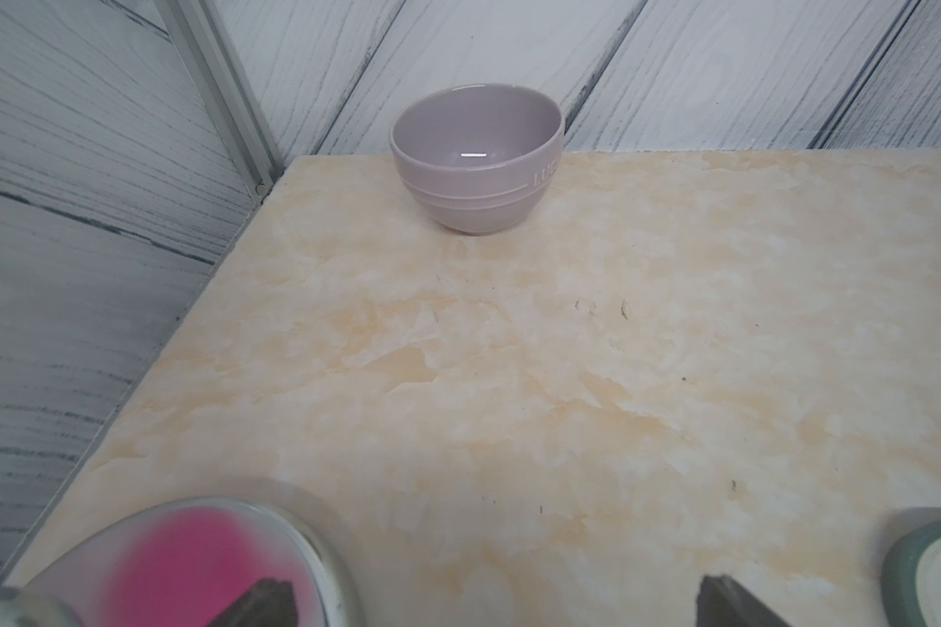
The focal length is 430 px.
check: width of the lilac bowl near x=476, y=140 < 5 in?
a. No
b. Yes
-> b. Yes
What distance is the lilac bowl near x=476, y=140 from the camera at?
a. 12.6 in
b. 2.8 in
c. 5.9 in
d. 1.3 in
-> a. 12.6 in
